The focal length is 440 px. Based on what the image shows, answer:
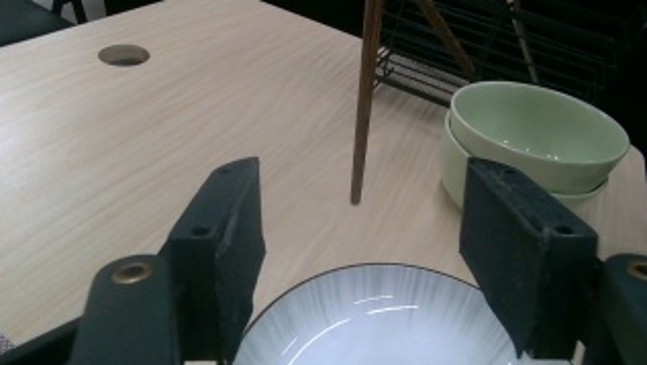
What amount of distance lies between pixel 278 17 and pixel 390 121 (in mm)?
256

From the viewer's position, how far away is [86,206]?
11.58 inches

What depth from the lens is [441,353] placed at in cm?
24.4

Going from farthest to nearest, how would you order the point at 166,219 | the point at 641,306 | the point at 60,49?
the point at 60,49 > the point at 166,219 > the point at 641,306

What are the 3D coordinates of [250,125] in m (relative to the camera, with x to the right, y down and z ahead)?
(-0.066, -0.052, 0.396)

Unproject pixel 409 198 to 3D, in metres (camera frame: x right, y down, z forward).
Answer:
(0.069, 0.013, 0.358)

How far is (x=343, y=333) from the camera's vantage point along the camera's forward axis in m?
0.24

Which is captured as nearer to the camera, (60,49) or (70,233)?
(70,233)

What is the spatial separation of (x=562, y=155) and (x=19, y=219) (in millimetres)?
390

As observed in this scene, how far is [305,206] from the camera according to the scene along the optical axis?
0.33m

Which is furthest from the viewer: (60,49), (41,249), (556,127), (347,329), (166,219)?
(60,49)

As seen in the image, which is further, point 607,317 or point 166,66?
point 166,66

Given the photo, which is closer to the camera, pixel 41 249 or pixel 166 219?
pixel 41 249

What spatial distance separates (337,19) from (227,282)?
4.009ft

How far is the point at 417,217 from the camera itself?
1.125 feet

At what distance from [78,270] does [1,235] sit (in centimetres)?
5.6

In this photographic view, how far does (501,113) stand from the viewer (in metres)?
0.36

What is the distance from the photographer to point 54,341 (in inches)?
2.48

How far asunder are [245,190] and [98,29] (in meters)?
0.49

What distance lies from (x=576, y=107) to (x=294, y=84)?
0.860 feet

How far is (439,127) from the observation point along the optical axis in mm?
449

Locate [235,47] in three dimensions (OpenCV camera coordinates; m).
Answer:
(-0.101, -0.156, 0.504)

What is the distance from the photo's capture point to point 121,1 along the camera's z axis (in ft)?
4.58
